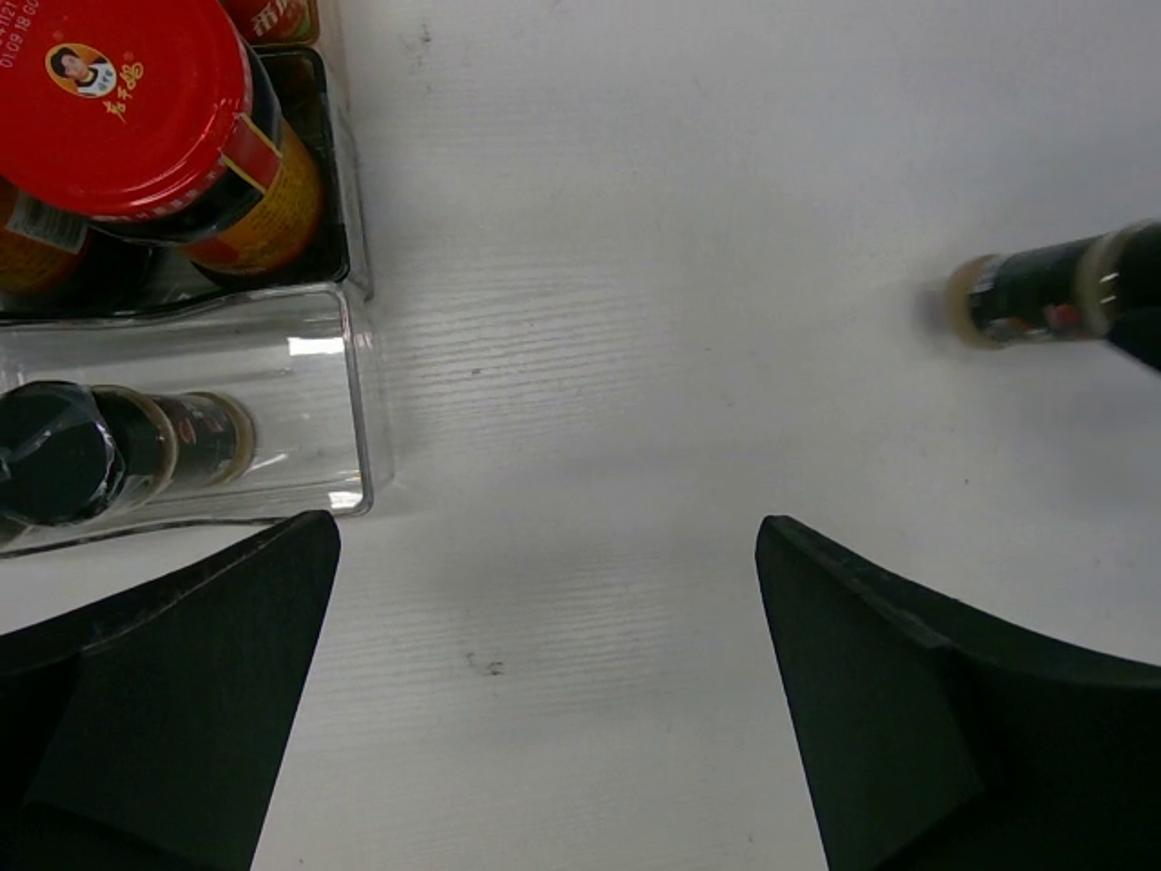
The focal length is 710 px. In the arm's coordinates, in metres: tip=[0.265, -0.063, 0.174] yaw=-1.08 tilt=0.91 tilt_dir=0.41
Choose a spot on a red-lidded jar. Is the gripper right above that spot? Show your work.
Red-lidded jar: pixel (142, 91)
Where the gripper would land: (520, 492)
Gap right in the image ≈ -0.094 m
Gap up in the image ≈ 0.100 m
Image right, in the arm's axes = (cos(yaw), sin(yaw)) = (cos(-1.08), sin(-1.08)) = (0.471, -0.882)
Image up, in the arm's axes = (-sin(yaw), cos(yaw)) = (0.882, 0.471)
Move = gap right × image right + gap up × image up = -0.094 × (0.471, -0.882) + 0.100 × (0.882, 0.471) = (0.044, 0.130) m
Target = tip + move = (0.265, -0.063) + (0.044, 0.130) = (0.309, 0.067) m
Length of the move = √(0.044² + 0.130²) = 0.137 m
Lined up (within 0.02 m)? 0.137 ≥ 0.02, so no
